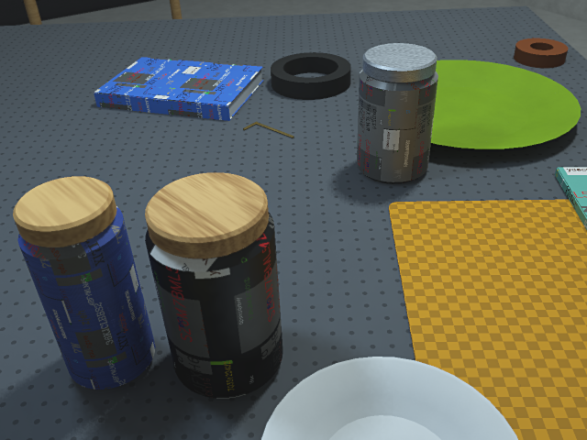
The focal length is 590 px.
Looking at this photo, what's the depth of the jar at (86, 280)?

34.8 centimetres

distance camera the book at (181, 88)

77.7 centimetres

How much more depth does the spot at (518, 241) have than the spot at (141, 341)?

12.0 centimetres

